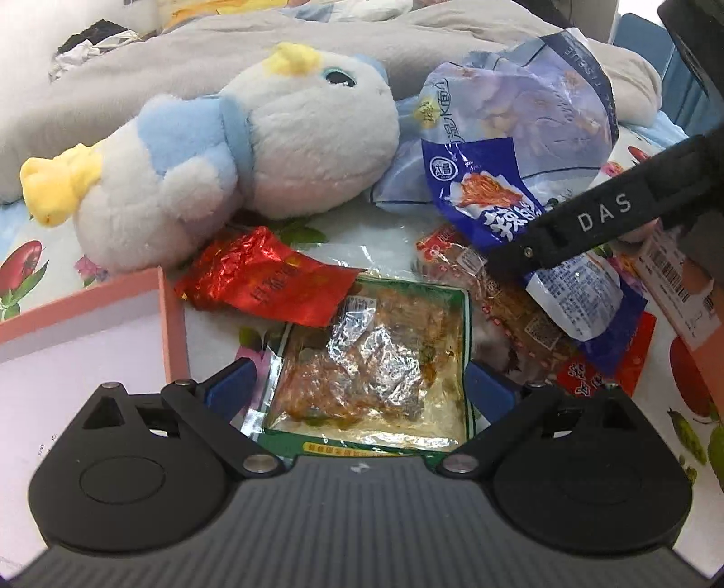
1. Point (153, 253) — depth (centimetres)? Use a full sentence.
Point (153, 253) sits 14.8 cm from the camera.
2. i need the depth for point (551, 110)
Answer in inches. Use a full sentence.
The range from the camera to point (551, 110) is 8.4 in.
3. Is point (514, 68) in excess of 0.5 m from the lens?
no
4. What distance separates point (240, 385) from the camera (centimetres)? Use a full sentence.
Seen from the camera, point (240, 385) lies at a depth of 11.3 cm.
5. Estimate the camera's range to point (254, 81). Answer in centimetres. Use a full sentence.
From the viewpoint of this photo, point (254, 81) is 16.9 cm away.
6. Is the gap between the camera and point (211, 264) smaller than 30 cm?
yes
